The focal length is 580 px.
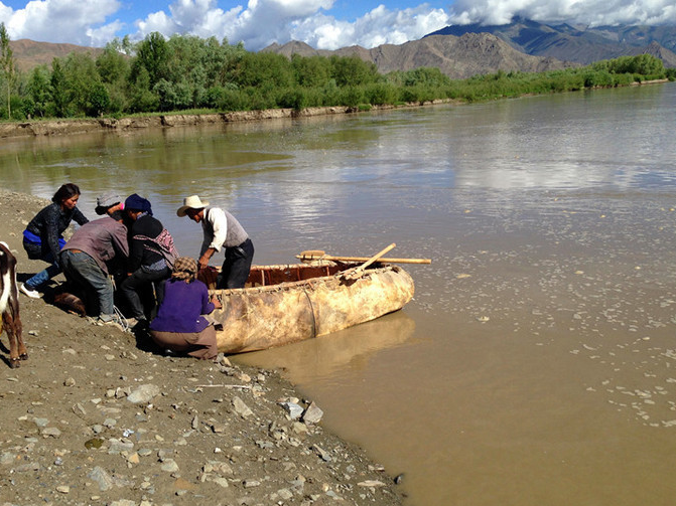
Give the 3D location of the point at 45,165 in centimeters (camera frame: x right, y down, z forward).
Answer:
(-1397, -419, 2794)

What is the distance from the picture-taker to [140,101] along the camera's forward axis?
70.2 m

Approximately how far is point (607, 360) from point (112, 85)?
77300 millimetres

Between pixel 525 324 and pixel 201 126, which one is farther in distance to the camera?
pixel 201 126

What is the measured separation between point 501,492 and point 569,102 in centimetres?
6243

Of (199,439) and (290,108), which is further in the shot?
(290,108)

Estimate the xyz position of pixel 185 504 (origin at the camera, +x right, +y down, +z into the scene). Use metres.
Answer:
(-0.91, 1.51, 3.47)

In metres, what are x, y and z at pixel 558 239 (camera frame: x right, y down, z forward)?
(3.97, -0.23, 10.42)

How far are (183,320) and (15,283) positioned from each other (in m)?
1.53

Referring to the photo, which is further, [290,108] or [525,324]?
[290,108]

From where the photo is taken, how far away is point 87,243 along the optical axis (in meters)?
6.30

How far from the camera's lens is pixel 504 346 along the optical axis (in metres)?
6.47

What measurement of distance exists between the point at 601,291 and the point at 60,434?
678cm

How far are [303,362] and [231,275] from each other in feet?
4.79

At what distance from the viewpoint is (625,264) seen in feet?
29.2

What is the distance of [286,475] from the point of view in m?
4.04

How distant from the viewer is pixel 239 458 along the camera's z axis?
416 cm

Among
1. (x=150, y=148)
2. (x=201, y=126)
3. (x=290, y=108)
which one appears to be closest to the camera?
(x=150, y=148)

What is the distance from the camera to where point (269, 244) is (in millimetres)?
11359

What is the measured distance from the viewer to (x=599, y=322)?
6.94 m

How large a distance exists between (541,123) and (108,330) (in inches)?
1357

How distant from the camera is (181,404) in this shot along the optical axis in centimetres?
481

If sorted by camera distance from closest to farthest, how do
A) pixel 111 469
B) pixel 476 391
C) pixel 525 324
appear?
1. pixel 111 469
2. pixel 476 391
3. pixel 525 324
